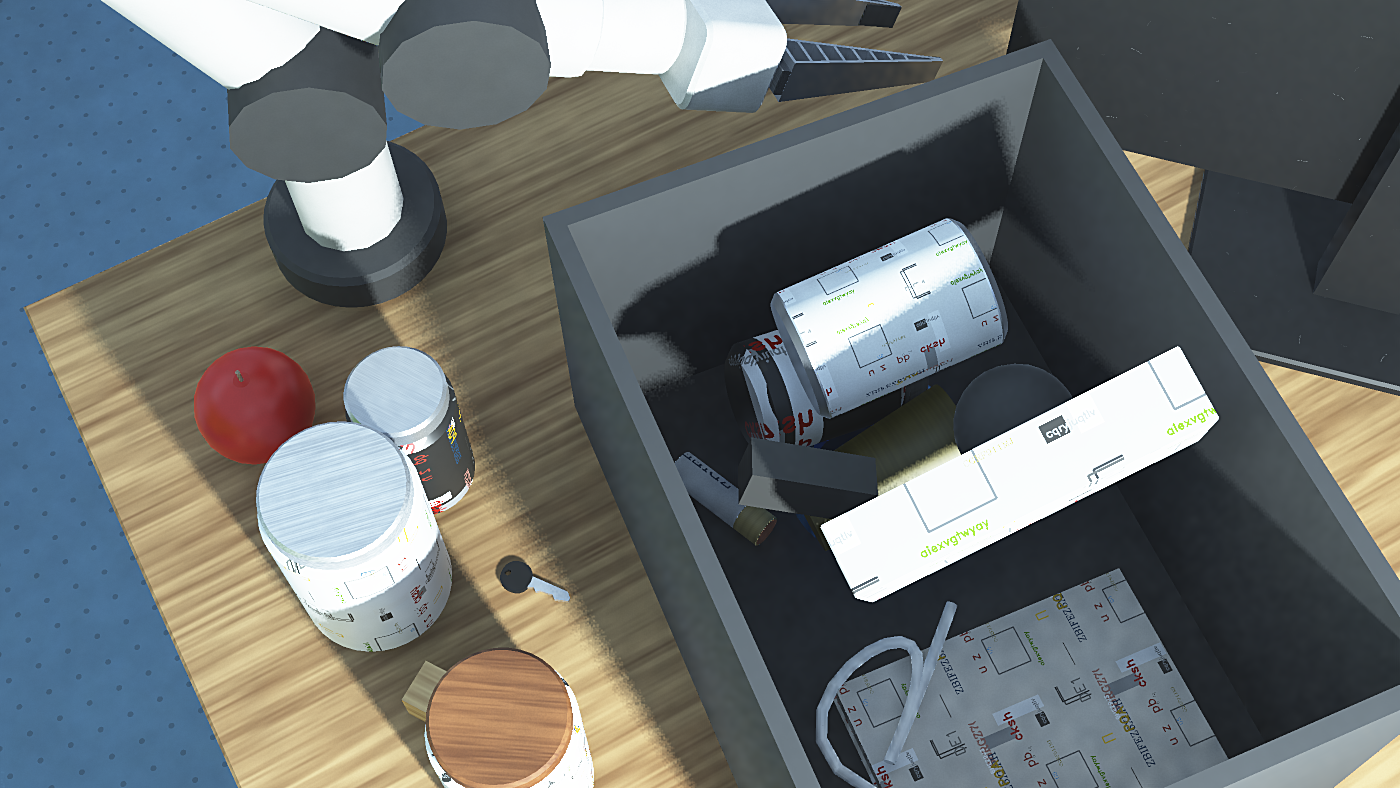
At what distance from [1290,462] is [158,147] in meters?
1.60

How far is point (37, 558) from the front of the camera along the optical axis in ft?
6.06

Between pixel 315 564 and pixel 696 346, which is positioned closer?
pixel 315 564

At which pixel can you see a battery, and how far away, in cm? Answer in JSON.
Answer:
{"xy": [723, 499], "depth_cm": 104.2}

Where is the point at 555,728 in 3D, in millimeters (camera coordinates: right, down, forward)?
(-73, 169, 869)

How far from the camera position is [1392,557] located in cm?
104.4

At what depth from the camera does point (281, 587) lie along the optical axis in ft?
3.42

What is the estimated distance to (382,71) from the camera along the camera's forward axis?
89.1 centimetres

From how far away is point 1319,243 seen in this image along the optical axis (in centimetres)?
113.5

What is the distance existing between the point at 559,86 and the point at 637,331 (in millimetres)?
268

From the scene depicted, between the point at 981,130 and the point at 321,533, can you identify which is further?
the point at 981,130

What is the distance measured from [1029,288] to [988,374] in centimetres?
18.5

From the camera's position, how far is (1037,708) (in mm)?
979

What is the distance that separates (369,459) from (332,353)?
0.21 m

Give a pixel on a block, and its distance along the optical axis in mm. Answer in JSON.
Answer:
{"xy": [804, 479], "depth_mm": 876}

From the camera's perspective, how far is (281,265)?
112.1cm

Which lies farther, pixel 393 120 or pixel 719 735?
pixel 393 120

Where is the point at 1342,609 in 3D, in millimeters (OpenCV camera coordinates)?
(316, 106, 845)

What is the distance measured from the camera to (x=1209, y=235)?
1139mm
